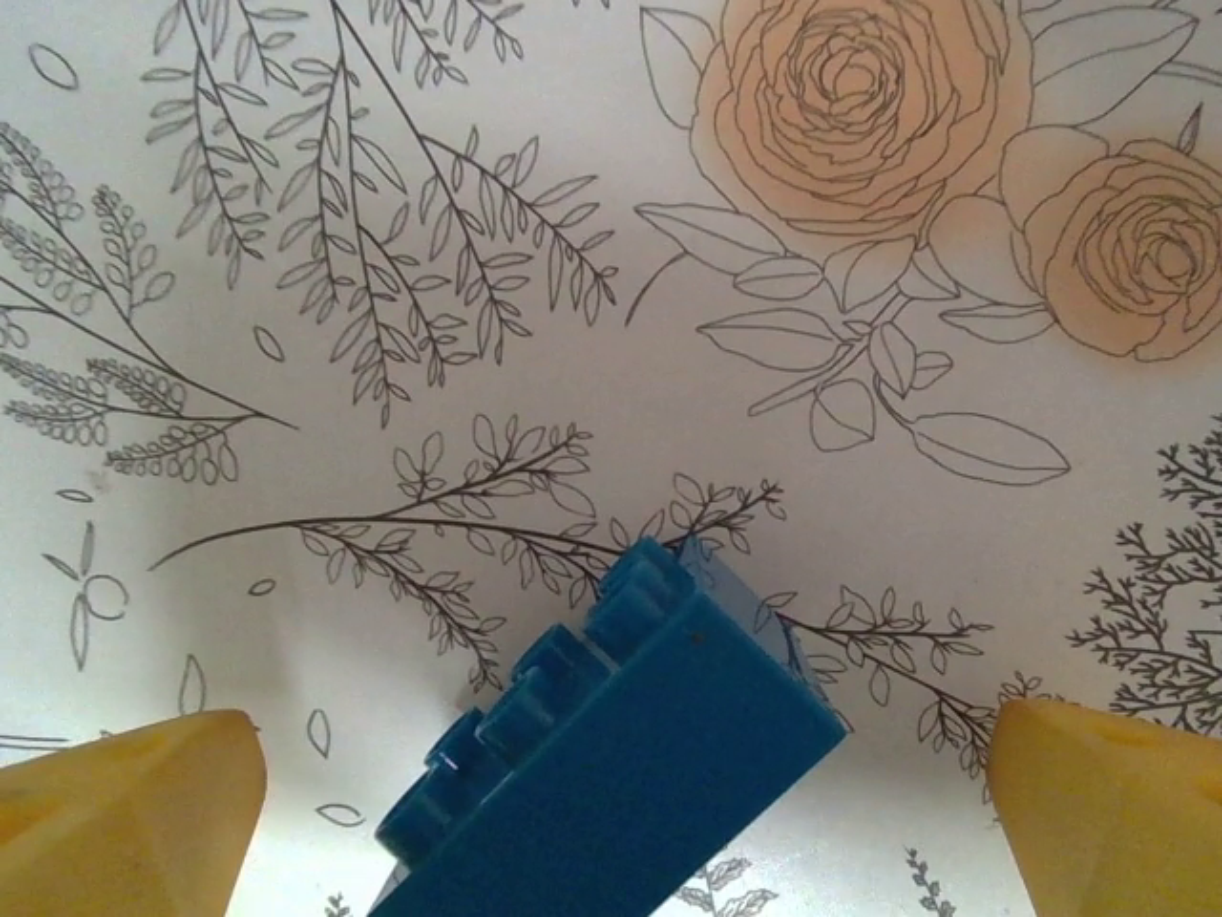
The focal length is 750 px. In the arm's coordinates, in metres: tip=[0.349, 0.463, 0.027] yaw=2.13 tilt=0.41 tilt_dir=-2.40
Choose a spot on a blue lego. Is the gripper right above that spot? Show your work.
Blue lego: pixel (646, 730)
Spot straight below the gripper: (626, 742)
Offset right in the picture ≈ 0.004 m
Offset up in the picture ≈ 0.010 m
Picture right, in the arm's axes = (cos(yaw), sin(yaw)) = (cos(2.13), sin(2.13)) = (-0.531, 0.848)
Picture up, in the arm's axes = (-sin(yaw), cos(yaw)) = (-0.848, -0.531)
Move = offset right × picture right + offset up × picture up = 0.004 × (-0.531, 0.848) + 0.010 × (-0.848, -0.531) = (-0.011, -0.002) m
New position = tip + move = (0.349, 0.463) + (-0.011, -0.002) = (0.338, 0.461) m
Length of the move = √((-0.011)² + (-0.002)²) = 0.011 m
Lined up (within 0.02 m)? 0.011 < 0.02, so yes
